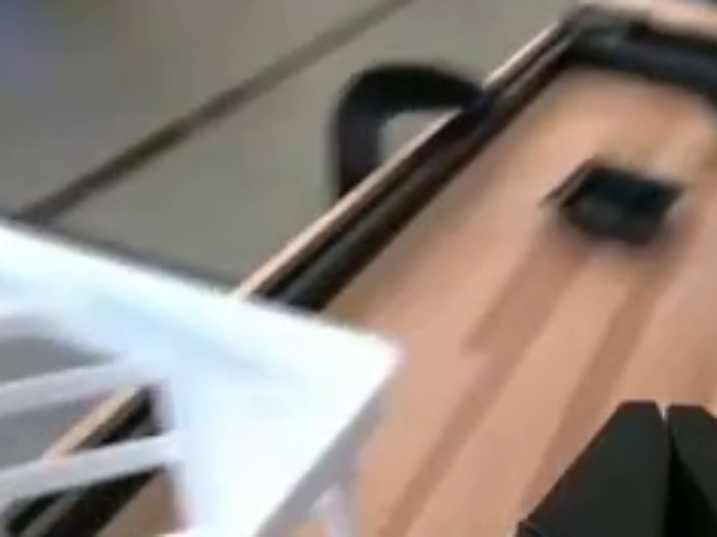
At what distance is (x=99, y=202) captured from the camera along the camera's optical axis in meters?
2.306

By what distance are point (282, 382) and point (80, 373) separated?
0.042 m

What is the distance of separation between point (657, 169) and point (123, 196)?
1.877 m

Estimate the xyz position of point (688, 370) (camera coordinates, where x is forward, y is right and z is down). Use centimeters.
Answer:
(42.6, 14.7, 4.6)

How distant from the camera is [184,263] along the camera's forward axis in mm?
2095

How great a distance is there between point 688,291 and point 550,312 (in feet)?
0.242

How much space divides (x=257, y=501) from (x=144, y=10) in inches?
128.74

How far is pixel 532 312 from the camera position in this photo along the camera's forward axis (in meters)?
0.467

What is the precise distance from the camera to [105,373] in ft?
0.718

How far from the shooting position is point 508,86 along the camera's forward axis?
2.113 feet

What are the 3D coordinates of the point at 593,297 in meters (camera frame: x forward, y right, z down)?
(0.475, 0.115, 0.014)

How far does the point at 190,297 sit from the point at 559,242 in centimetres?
32.9

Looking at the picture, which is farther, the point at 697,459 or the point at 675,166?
the point at 675,166

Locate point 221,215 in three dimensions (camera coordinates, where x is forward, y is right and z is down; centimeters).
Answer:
(224.3, -27.9, -11.4)

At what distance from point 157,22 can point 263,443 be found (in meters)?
3.158

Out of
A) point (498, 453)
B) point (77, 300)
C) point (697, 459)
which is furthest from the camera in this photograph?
point (498, 453)

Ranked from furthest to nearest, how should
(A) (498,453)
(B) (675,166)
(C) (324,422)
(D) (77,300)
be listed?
(B) (675,166), (A) (498,453), (D) (77,300), (C) (324,422)

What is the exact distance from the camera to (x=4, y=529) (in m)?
0.351

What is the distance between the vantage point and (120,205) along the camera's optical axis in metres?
2.292

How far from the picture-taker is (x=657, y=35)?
71.4 cm

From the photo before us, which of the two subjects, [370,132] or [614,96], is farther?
[614,96]

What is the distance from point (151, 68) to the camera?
291.6cm

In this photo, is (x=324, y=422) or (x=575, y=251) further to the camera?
(x=575, y=251)
